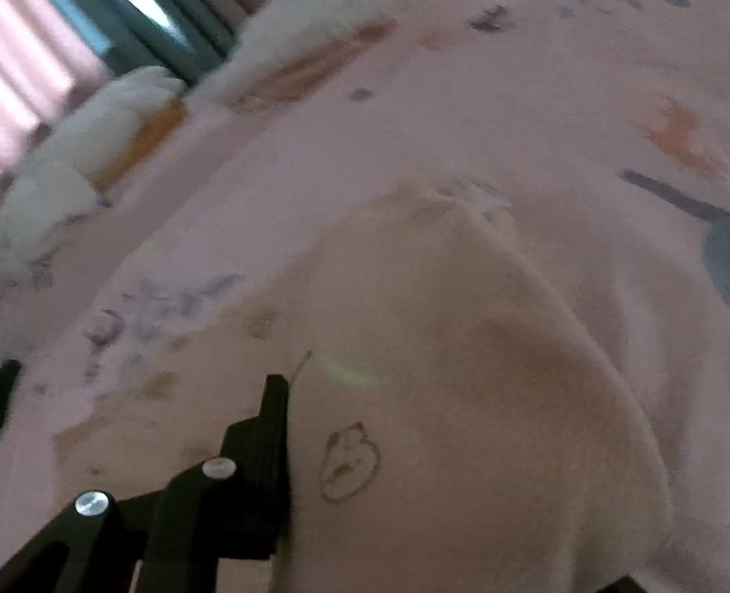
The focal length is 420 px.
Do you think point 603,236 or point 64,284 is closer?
point 603,236

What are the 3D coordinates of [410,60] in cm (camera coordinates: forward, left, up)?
(40.8, -5.8, 25.9)

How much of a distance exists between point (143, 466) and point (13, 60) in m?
1.458

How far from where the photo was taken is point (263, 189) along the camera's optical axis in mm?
391

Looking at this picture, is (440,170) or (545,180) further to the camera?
(440,170)

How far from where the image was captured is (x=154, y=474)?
0.184 metres

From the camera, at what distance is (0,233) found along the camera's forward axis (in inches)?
22.32

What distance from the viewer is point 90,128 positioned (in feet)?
1.950

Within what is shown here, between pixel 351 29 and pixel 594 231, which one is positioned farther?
pixel 351 29

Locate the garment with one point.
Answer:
(445,383)

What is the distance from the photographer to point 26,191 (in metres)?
0.554

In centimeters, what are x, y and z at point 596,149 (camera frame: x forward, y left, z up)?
(18.3, -12.2, 7.4)

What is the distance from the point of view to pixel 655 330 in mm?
117

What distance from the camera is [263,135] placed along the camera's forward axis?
1.518 feet

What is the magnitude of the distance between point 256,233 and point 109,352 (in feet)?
0.667

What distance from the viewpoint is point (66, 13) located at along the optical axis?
0.820 metres

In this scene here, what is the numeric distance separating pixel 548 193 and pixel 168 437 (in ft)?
0.763

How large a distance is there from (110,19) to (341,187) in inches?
48.08
